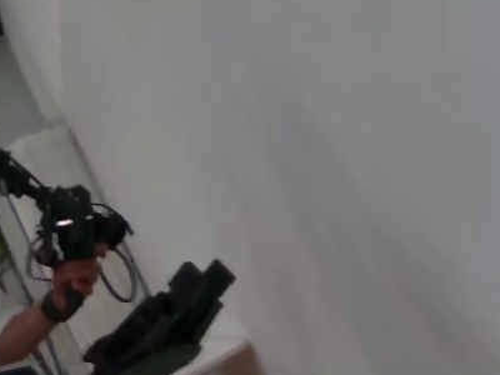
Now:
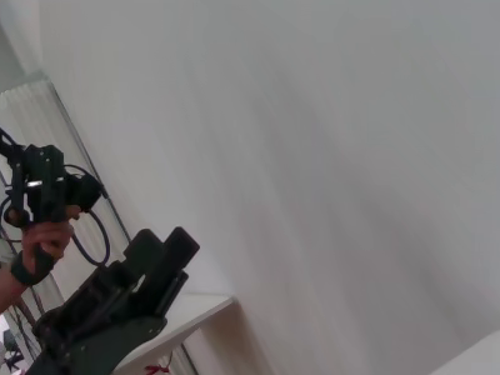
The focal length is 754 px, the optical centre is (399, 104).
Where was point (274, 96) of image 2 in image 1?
[292, 142]
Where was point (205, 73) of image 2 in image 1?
[224, 118]
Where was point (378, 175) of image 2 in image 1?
[394, 219]
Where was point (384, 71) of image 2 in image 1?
[401, 118]
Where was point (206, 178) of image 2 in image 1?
[223, 221]
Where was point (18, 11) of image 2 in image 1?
[38, 58]
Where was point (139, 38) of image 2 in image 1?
[159, 84]
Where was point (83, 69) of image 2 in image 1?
[102, 114]
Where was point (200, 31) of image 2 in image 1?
[221, 78]
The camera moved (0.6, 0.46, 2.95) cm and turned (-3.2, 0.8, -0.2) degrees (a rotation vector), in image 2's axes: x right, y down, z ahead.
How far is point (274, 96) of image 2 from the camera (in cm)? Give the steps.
Match in image 1: (292, 142)
Lens distortion: small
Without the rotation = (292, 142) rotated by (3.2, -0.8, 0.2) degrees = (281, 99)
Disparity in x = 281 - 274 = 7 px, too small to triangulate
Depth by eye ≈ 112.0 cm
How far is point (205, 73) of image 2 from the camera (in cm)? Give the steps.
Match in image 1: (224, 118)
Lens distortion: small
Without the rotation = (224, 118) rotated by (3.2, -0.8, 0.2) degrees = (213, 75)
Disparity in x = 213 - 205 = 8 px, too small to triangulate
Depth by eye ≈ 134.0 cm
